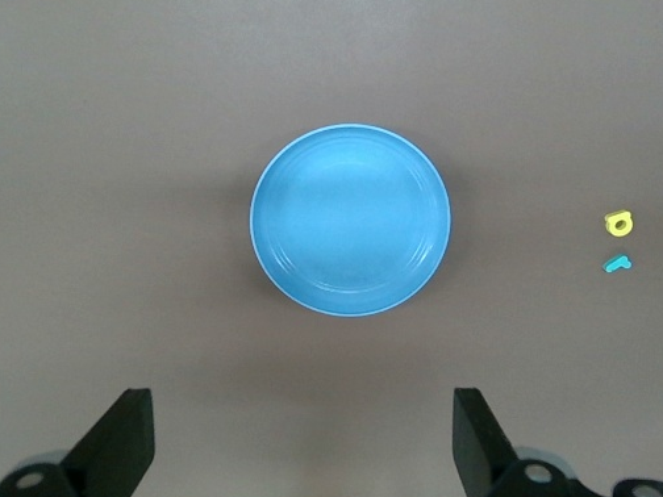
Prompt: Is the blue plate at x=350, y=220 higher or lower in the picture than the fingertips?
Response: higher

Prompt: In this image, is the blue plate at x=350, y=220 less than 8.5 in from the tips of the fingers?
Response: no

